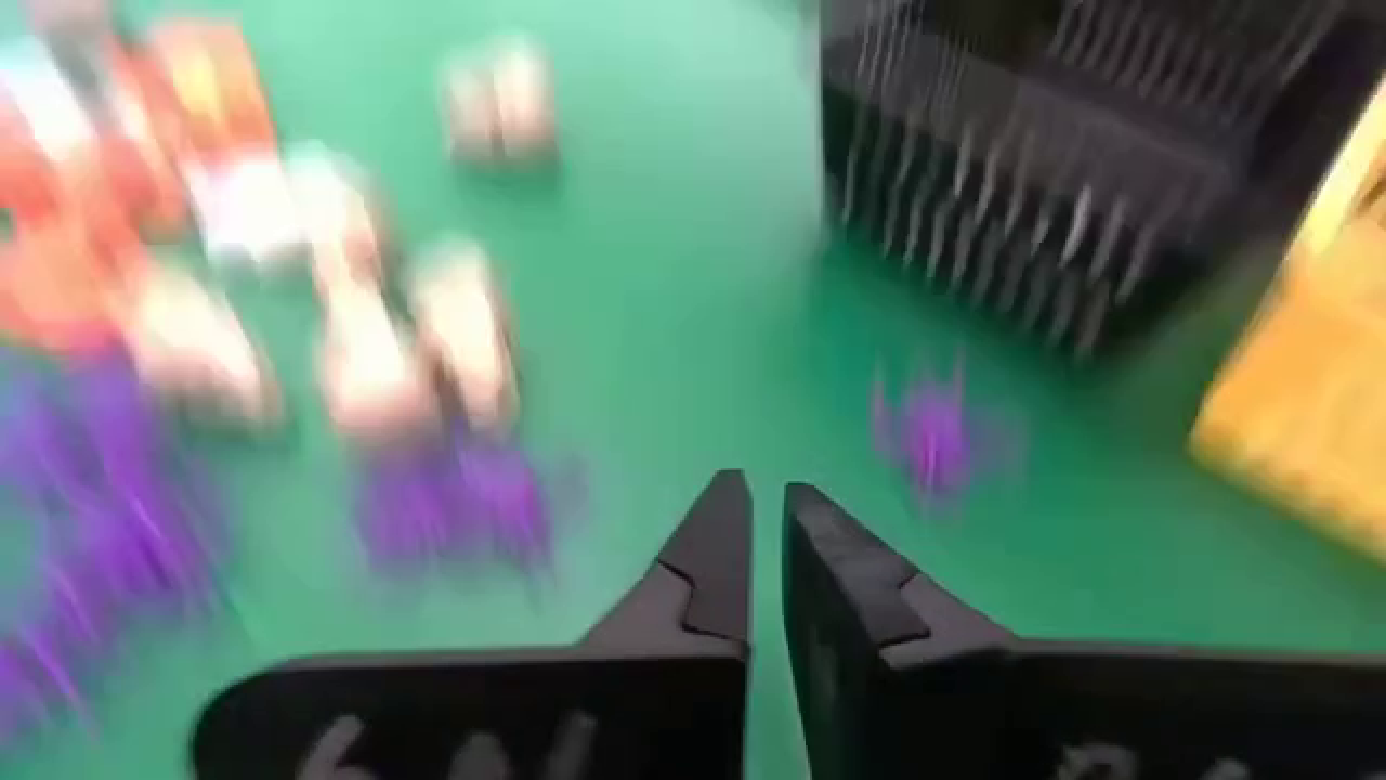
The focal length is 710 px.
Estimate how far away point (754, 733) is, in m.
0.122
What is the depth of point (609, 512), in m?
0.149
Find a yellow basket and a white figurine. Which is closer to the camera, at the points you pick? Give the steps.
Yellow basket: at (1291, 414), depth ≈ 14.4 cm
White figurine: at (460, 310), depth ≈ 17.2 cm
Depths: 14.4 < 17.2
Closer: yellow basket
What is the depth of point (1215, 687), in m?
0.036
